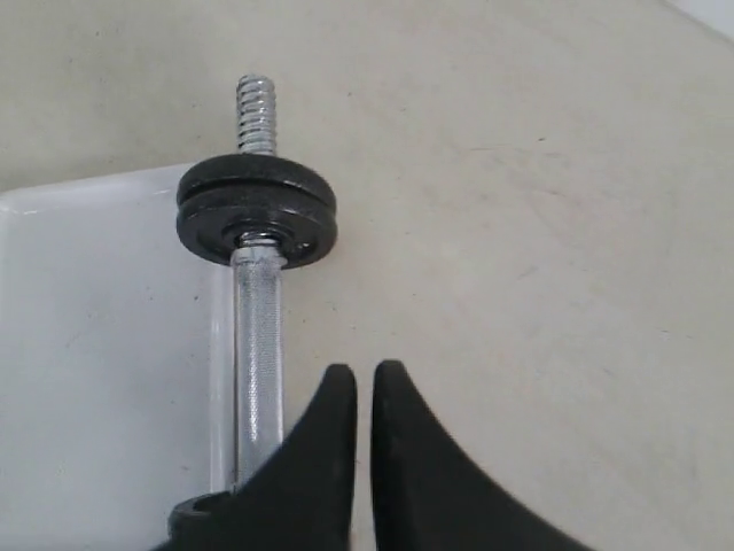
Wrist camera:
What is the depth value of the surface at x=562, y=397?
329mm
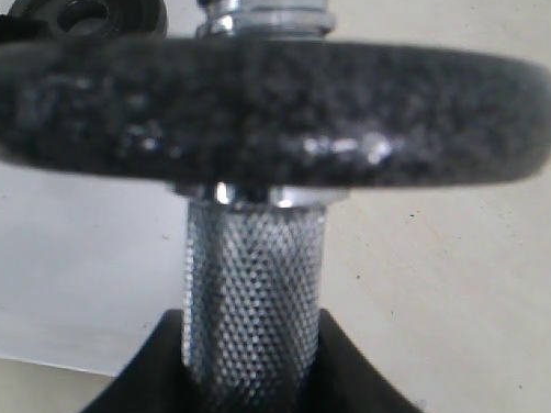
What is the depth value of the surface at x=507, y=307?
245mm
